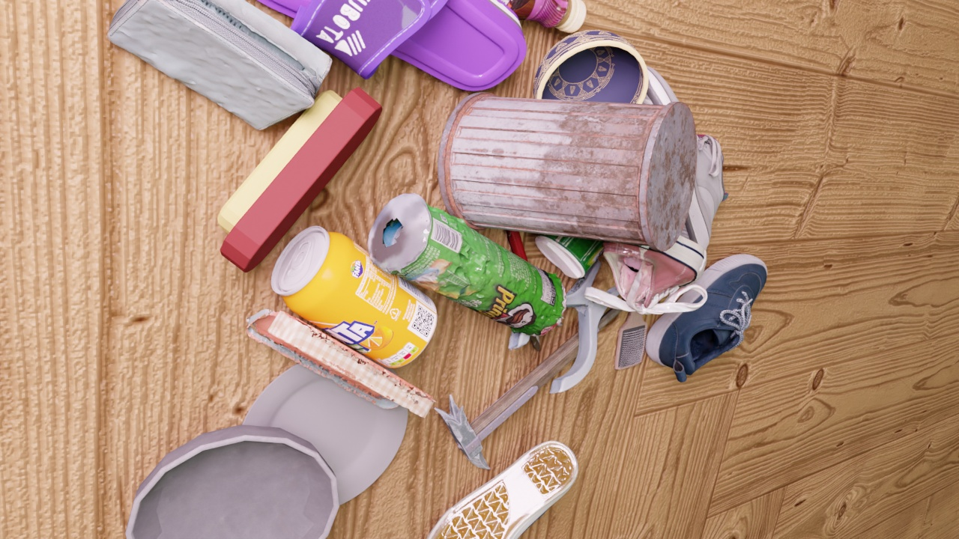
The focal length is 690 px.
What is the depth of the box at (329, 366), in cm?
62.4
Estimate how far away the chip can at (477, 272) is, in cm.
65.1
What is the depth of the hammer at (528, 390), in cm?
82.9
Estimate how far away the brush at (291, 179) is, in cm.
55.3
